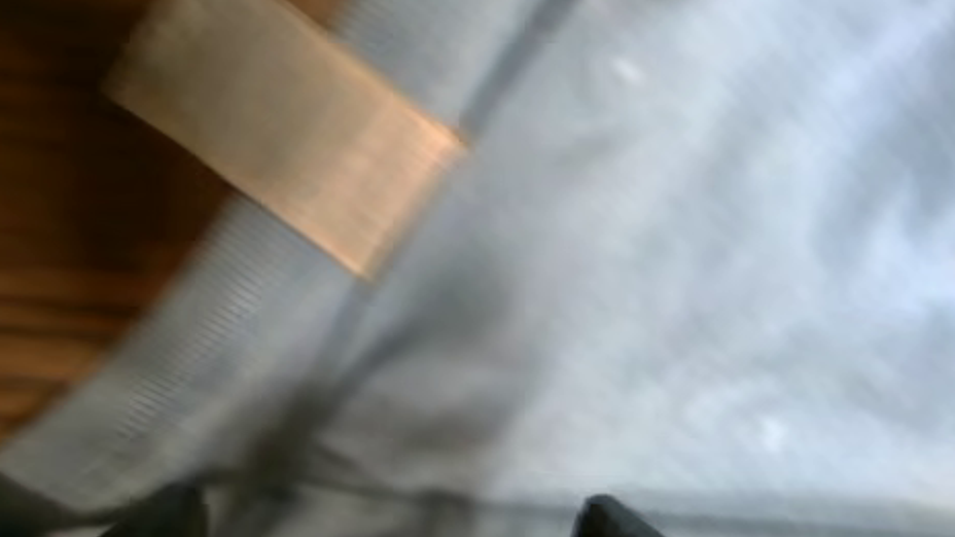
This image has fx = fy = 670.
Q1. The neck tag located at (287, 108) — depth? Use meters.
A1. About 0.105 m.

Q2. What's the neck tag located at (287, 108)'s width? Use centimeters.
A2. Around 2.8 cm, I'd say.

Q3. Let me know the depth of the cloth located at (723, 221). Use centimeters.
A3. 12.4 cm from the camera.

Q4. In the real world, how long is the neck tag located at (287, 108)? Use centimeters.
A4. I make the neck tag located at (287, 108) about 5.1 cm.

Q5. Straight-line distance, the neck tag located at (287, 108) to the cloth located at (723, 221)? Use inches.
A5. Close to 3.2 in.

